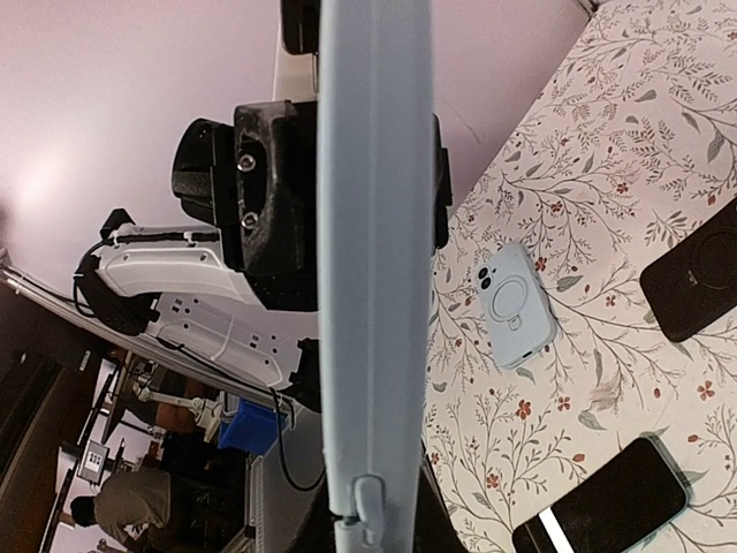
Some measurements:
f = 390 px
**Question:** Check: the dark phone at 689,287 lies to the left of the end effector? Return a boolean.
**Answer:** False

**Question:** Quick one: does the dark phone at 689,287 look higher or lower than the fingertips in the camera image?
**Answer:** In the camera image, the dark phone at 689,287 appears higher than the fingertips.

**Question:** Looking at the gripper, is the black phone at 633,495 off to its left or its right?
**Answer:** Right, judging by the image.

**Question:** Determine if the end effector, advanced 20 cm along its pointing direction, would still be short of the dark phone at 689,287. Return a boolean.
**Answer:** False

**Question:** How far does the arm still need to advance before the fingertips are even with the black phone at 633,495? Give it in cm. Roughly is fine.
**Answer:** Estimated 6 cm.

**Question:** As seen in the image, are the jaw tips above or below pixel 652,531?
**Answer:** The jaw tips appear above pixel 652,531 in the image.

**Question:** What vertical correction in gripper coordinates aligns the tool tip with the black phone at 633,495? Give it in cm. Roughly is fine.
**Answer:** Shift 15 cm down.

